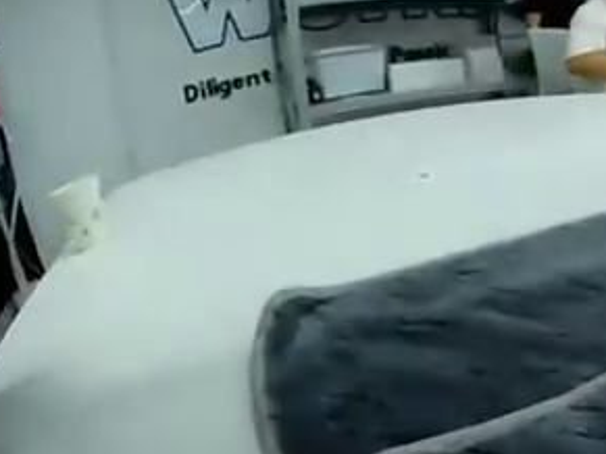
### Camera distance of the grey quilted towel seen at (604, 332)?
Maybe 6.7 in.

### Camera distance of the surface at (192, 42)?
Maybe 95.6 in.

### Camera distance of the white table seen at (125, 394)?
Maybe 9.2 in.

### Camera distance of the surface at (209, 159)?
Maybe 37.6 in.

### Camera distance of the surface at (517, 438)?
Maybe 5.2 in.

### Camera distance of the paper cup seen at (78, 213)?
Maybe 20.8 in.

